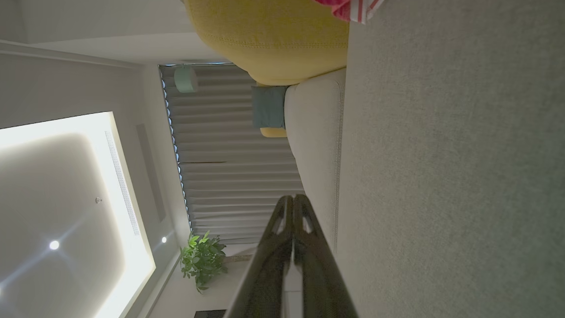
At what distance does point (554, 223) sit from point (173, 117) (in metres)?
4.205

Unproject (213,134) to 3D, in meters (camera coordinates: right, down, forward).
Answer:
(-1.080, -0.378, 3.913)

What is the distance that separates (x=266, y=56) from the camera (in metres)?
0.555

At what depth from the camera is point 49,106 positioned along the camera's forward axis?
7.068 feet

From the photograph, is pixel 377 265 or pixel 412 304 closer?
pixel 412 304

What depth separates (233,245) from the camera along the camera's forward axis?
4332mm

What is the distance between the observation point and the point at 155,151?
3.959 metres

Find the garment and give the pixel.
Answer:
[355,0]

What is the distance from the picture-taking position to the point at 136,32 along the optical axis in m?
1.735

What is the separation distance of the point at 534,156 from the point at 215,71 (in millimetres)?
3931

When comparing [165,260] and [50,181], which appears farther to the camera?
[165,260]

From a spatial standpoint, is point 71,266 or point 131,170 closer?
point 71,266

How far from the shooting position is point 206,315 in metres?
2.837

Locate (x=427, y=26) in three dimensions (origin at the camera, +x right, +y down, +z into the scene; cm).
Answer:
(10.1, -9.2, 17.2)

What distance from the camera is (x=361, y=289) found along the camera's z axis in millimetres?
300

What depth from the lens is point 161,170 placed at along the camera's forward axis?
4043mm

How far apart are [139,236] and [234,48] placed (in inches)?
146.61

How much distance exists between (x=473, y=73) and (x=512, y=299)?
12.1cm
